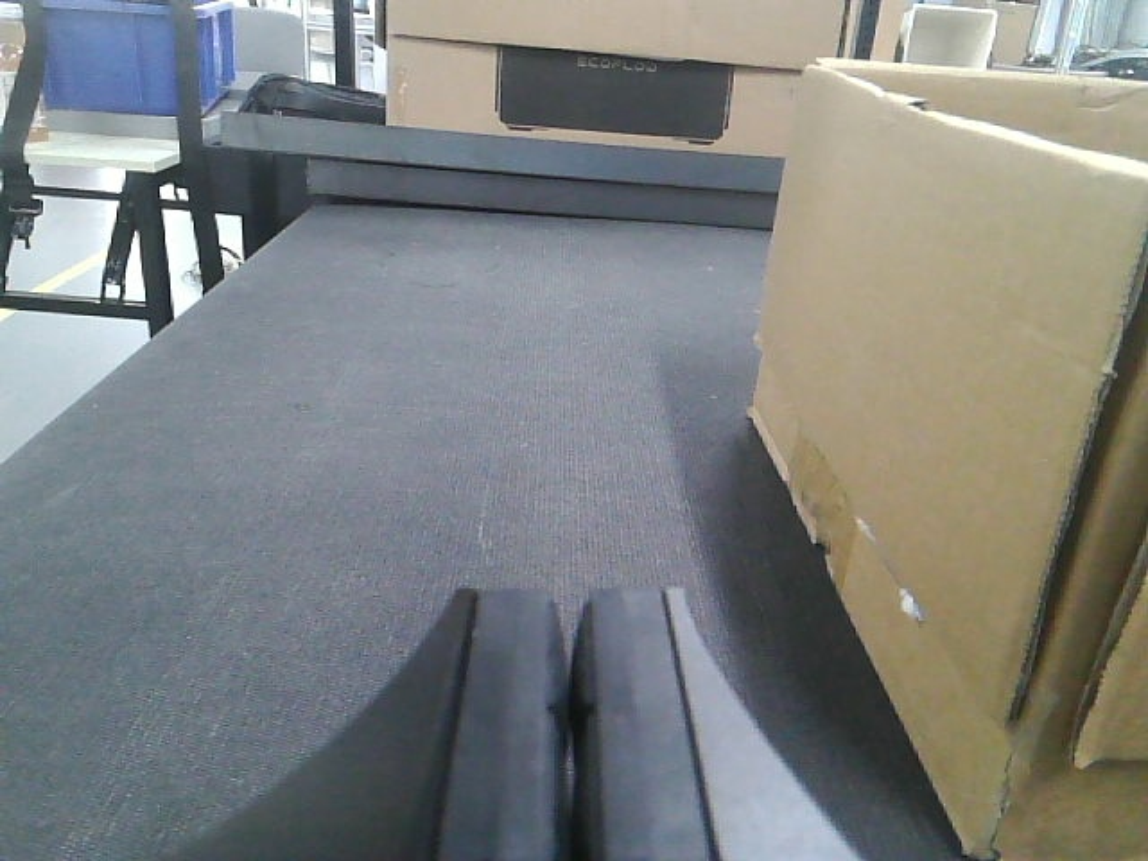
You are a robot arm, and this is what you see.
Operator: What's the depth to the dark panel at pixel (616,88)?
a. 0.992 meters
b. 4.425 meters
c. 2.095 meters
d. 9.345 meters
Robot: a
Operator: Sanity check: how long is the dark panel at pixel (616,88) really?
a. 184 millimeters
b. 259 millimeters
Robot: b
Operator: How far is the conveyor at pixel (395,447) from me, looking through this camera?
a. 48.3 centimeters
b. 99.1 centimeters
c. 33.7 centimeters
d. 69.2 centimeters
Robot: a
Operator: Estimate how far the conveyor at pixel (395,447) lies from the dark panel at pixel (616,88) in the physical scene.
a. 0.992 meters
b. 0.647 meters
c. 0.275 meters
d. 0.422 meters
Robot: b
